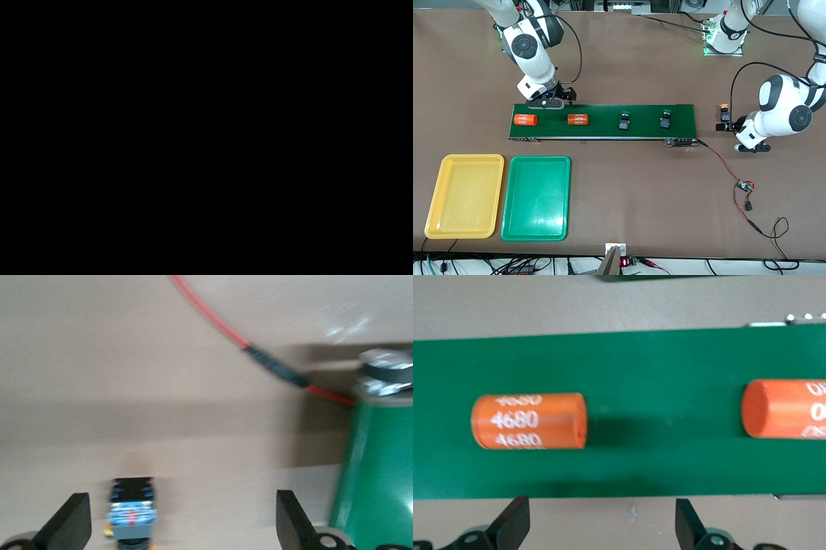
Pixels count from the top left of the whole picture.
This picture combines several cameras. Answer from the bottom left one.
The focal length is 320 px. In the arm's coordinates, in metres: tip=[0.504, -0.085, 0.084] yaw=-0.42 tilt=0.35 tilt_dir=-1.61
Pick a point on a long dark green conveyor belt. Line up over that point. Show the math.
Long dark green conveyor belt: at (405, 490)
Spot straight below the gripper: (175, 412)
Gap right in the image ≈ 0.158 m
Gap up in the image ≈ -0.042 m
Image right, in the arm's axes = (cos(yaw), sin(yaw)) = (cos(-0.42), sin(-0.42)) = (0.913, -0.408)
Image up, in the arm's axes = (-sin(yaw), cos(yaw)) = (0.408, 0.913)
Move = gap right · image right + gap up · image up = 0.158 · (0.913, -0.408) + (-0.042) · (0.408, 0.913) = (0.127, -0.103) m
Target = tip + move = (0.504, -0.085) + (0.127, -0.103) = (0.631, -0.188) m
Length of the move = √(0.127² + (-0.103)²) = 0.164 m
Lined up to begin with (within 0.02 m)? 0.164 ≥ 0.02, so no
